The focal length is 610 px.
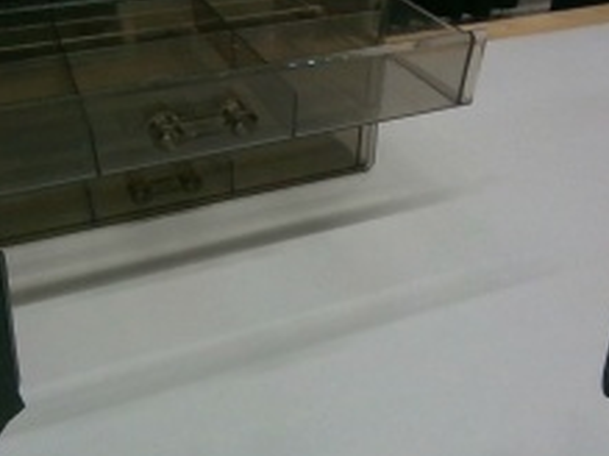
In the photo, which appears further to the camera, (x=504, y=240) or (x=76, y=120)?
(x=504, y=240)

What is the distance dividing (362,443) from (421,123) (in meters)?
0.248

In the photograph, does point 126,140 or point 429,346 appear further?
point 429,346

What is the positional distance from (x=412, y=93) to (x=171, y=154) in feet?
0.323

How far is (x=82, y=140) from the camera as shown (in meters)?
0.196

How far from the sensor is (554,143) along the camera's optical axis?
37.9 cm

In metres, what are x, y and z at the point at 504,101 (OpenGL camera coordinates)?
(0.136, 0.086, -0.430)

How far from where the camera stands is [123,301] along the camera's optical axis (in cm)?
25.2

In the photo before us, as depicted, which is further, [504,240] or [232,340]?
[504,240]

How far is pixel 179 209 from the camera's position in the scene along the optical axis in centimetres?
30.9

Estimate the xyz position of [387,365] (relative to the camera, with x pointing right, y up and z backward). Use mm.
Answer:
(31, -52, -227)

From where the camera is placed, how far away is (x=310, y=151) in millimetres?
323

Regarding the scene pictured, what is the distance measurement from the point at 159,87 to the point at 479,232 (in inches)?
6.86

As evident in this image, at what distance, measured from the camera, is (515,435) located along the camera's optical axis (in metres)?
0.203

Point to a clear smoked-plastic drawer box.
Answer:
[137, 98]

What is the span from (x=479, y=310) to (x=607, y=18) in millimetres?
525

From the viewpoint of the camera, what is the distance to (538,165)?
355 mm

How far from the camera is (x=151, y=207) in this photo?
0.997 ft
